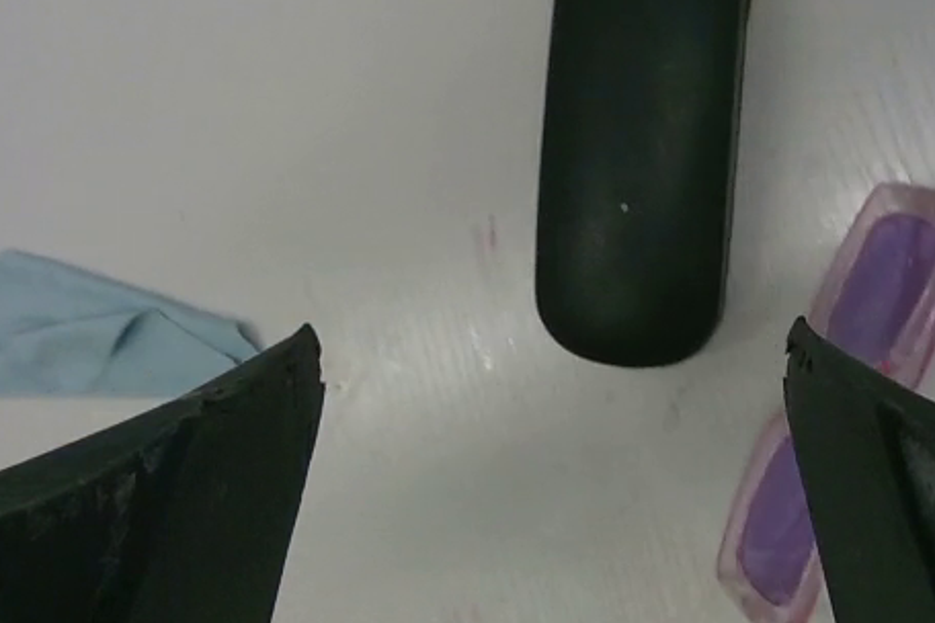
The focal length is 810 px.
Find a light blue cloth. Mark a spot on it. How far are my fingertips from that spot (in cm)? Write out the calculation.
Where the fingertips would meet: at (550, 356), depth ≈ 14.9 cm
Light blue cloth: at (48, 328), depth ≈ 34.3 cm
Ahead = object depth - fingertip depth = 34.3 - 14.9 = 19.4 cm
Right of the fingertips ≈ -22.4 cm
Down from the fingertips ≈ 1.4 cm
Straight-line distance = √(ahead² + right² + down²) = √(19.4² + (-22.4)² + 1.4²) = 29.7 cm
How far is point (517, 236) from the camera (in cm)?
29.0
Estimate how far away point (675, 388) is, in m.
0.274
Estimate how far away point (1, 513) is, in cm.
7.3
